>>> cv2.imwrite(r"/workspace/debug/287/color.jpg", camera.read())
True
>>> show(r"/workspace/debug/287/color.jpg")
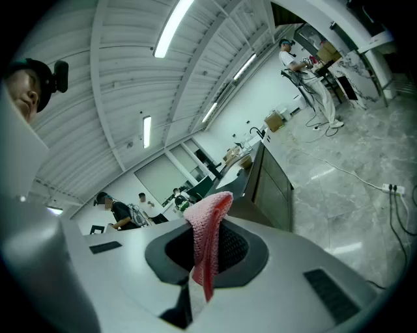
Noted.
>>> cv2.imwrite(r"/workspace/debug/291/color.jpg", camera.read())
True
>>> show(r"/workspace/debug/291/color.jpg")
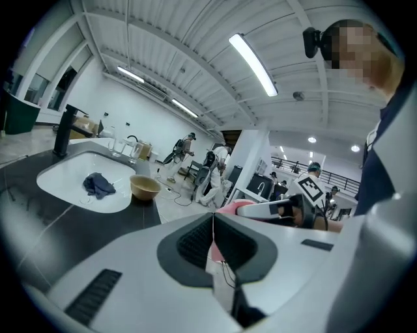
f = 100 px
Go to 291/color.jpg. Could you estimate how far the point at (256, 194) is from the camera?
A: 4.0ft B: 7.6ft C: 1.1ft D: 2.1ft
B
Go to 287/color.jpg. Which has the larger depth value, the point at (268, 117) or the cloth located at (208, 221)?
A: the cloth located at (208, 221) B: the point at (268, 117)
B
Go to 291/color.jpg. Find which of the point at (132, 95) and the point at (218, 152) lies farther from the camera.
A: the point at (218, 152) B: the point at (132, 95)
B
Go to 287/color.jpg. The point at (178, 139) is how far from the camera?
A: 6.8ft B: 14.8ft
B
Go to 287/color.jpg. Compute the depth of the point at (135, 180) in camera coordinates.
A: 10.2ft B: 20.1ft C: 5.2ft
A
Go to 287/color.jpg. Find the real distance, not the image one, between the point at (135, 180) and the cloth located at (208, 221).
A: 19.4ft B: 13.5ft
B
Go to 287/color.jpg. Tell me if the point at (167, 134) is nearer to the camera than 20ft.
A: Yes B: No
A
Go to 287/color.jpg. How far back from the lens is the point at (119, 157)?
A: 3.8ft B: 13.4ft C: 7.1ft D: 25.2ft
C
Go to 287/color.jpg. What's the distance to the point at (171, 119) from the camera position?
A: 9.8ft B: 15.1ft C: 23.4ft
A
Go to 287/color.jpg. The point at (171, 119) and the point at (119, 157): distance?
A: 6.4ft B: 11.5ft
A
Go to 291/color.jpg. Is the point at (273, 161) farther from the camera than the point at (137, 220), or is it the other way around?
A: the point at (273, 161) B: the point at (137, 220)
A
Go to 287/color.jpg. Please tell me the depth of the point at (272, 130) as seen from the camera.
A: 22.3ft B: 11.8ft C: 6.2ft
B
